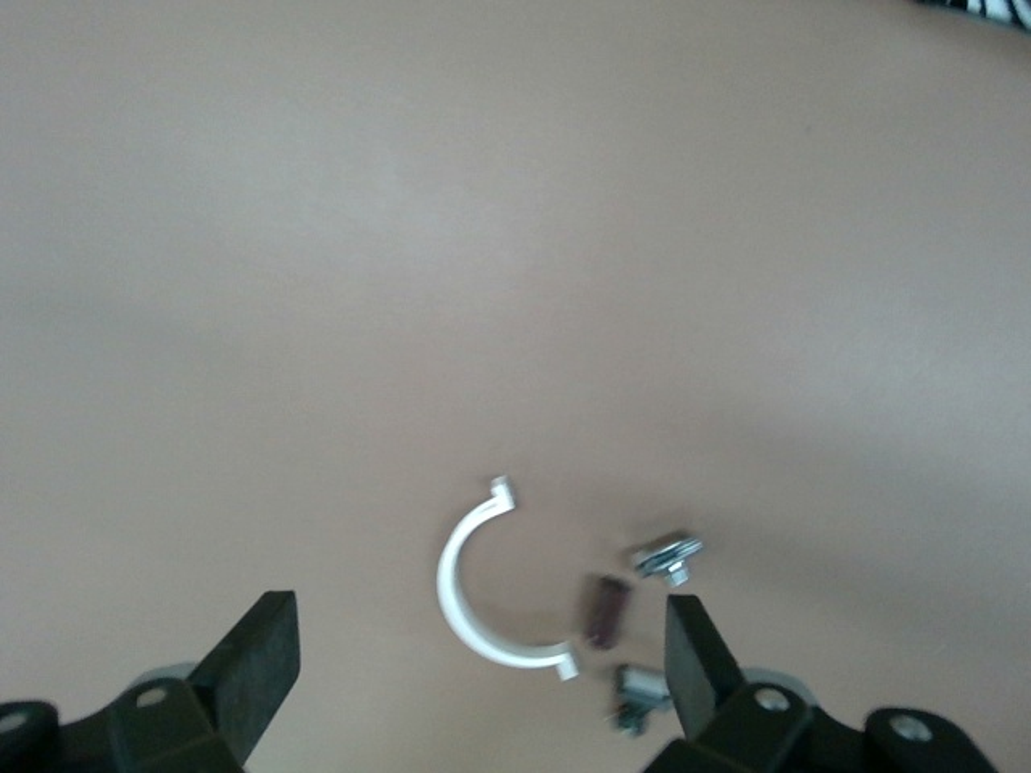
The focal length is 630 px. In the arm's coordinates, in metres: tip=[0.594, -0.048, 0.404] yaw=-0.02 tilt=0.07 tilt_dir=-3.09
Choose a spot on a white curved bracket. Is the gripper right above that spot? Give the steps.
White curved bracket: pixel (480, 640)
Spot straight below the gripper: (540, 419)
Error right in the picture ≈ -0.059 m
Error up in the picture ≈ -0.205 m
Picture right, in the arm's axes = (cos(yaw), sin(yaw)) = (cos(-0.02), sin(-0.02)) = (1.000, -0.020)
Picture up, in the arm's axes = (-sin(yaw), cos(yaw)) = (0.020, 1.000)
Move = error right × picture right + error up × picture up = -0.059 × (1.000, -0.020) + (-0.205) × (0.020, 1.000) = (-0.063, -0.204) m
Goal = tip + move = (0.594, -0.048) + (-0.063, -0.204) = (0.531, -0.252) m
Distance to move = √((-0.063)² + (-0.204)²) = 0.214 m
Lined up (within 0.02 m)? 0.214 ≥ 0.02, so no
